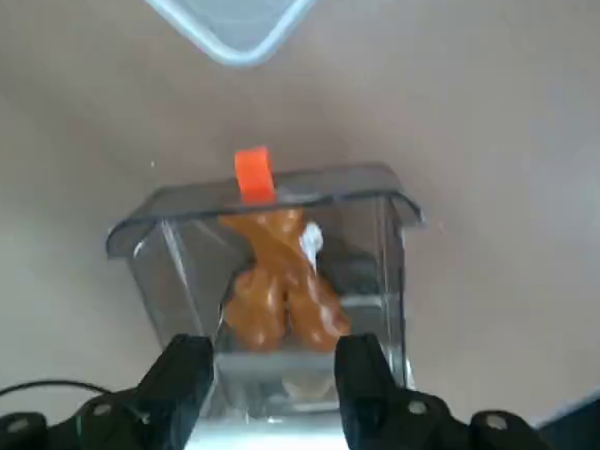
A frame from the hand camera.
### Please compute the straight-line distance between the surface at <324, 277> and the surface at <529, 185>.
~17.0 centimetres

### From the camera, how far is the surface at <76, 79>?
Around 27.7 centimetres.

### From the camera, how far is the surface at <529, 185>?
It's about 29.8 centimetres away.

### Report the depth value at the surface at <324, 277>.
31.7 centimetres or so.

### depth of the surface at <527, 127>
I'd estimate 27.8 centimetres.

